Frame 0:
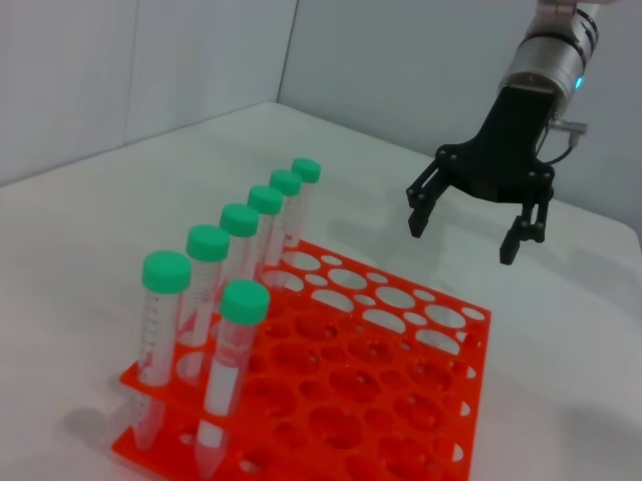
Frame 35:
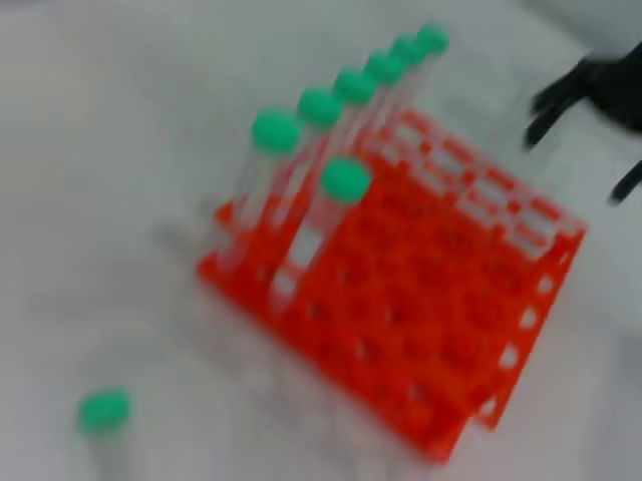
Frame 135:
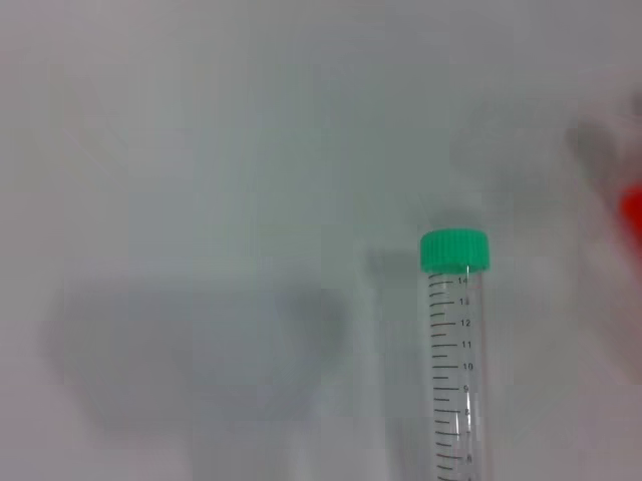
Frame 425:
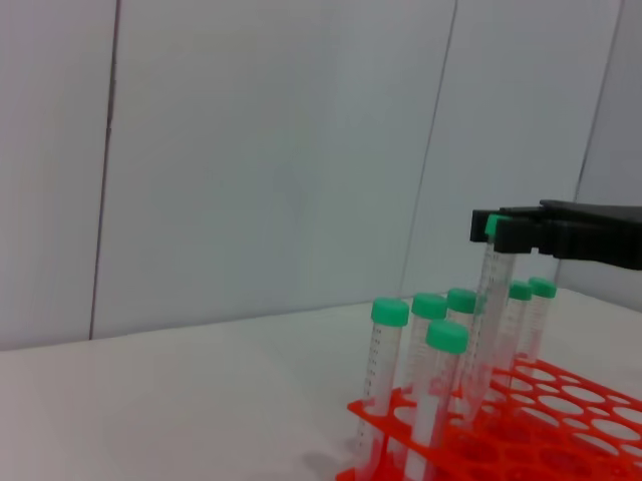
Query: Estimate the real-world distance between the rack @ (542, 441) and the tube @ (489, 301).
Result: 0.091 m
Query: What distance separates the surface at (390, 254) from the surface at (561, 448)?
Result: 0.411 m
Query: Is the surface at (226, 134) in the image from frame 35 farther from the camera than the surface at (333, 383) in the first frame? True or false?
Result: True
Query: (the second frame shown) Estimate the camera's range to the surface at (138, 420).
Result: 0.287 m
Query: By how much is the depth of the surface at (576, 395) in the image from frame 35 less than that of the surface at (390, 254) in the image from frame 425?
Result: 0.337 m
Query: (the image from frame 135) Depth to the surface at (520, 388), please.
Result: 0.224 m
